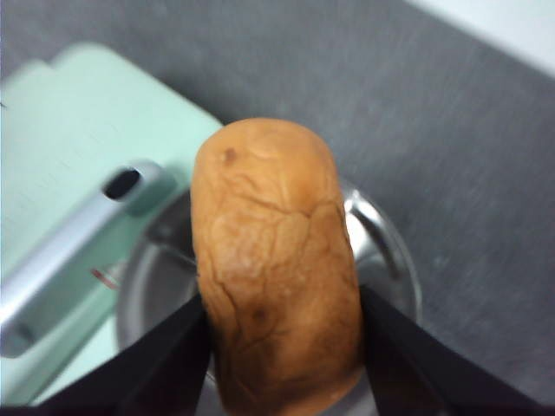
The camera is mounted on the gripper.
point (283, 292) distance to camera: 0.09 meters.
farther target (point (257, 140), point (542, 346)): Point (542, 346).
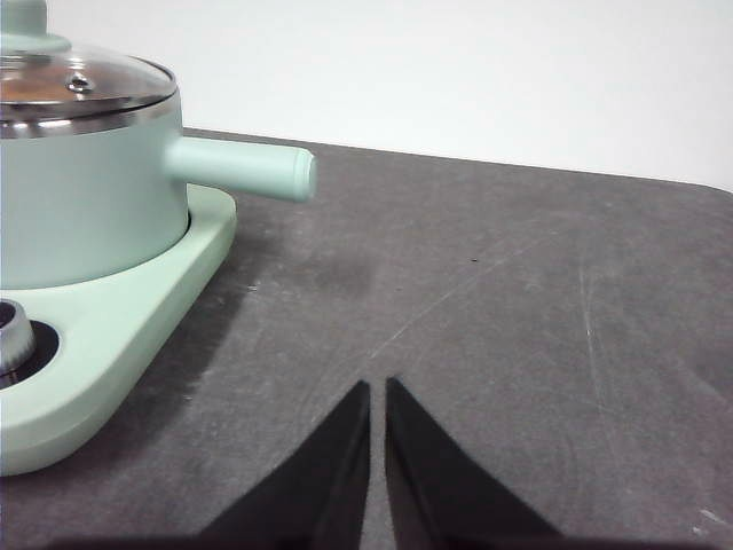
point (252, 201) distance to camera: 0.52 meters.
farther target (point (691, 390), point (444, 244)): Point (444, 244).
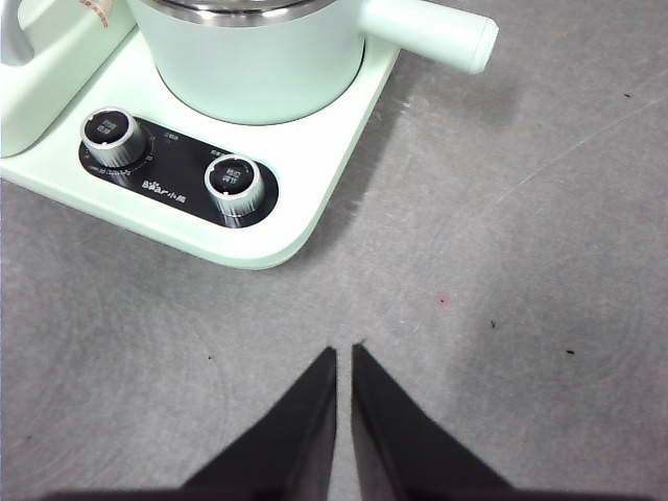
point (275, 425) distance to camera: 0.08 meters.
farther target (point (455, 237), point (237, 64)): Point (455, 237).
